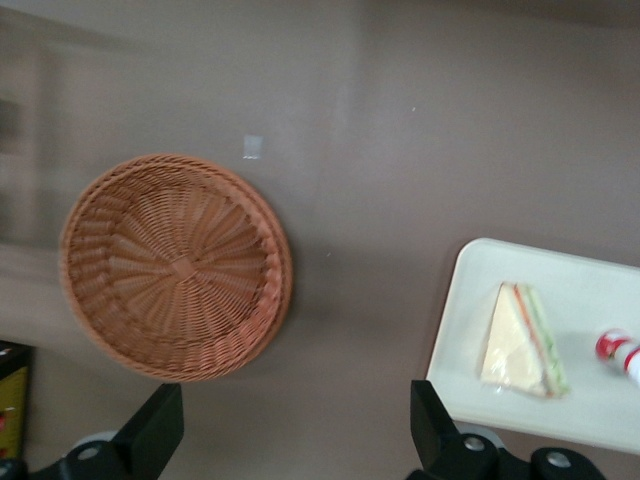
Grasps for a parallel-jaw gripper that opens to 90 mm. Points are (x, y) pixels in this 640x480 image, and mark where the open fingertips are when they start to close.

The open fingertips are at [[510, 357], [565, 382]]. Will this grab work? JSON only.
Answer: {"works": true}

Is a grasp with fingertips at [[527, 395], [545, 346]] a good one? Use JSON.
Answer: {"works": false, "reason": "slips"}

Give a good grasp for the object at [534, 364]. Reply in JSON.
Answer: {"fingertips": [[513, 358], [562, 367]]}

